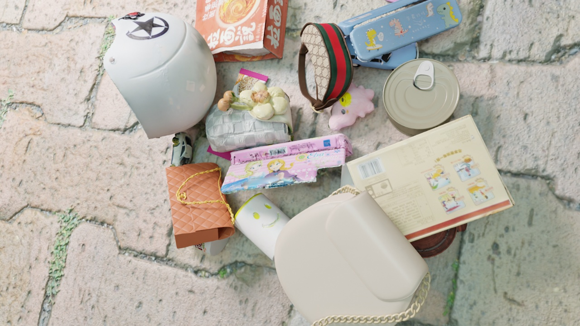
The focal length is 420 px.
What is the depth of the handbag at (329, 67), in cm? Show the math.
Endpoints: (320, 23), (320, 111)
Physical size ≈ 16.9 cm
Apparent size = 111 - 23 = 88 px
Depth = focal length * physical size / apparent size = 420 * 16.9 / 88 = 80.7 cm
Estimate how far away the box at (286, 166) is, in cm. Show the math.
Endpoints: (225, 174), (351, 153)
Physical size ≈ 23.5 cm
Apparent size = sqrt((351 - 225)^2 + (174 - 153)^2) = 128 px
Depth = focal length * physical size / apparent size = 420 * 23.5 / 128 = 77.1 cm
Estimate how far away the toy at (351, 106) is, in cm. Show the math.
Endpoints: (369, 88), (333, 130)
Physical size ≈ 10.7 cm
Apparent size = sqrt((369 - 333)^2 + (130 - 88)^2) = 55 px
Depth = focal length * physical size / apparent size = 420 * 10.7 / 55 = 81.7 cm
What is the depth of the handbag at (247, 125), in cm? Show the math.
Endpoints: (205, 130), (291, 117)
Physical size ≈ 16.9 cm
Apparent size = sqrt((291 - 205)^2 + (130 - 117)^2) = 87 px
Depth = focal length * physical size / apparent size = 420 * 16.9 / 87 = 81.6 cm
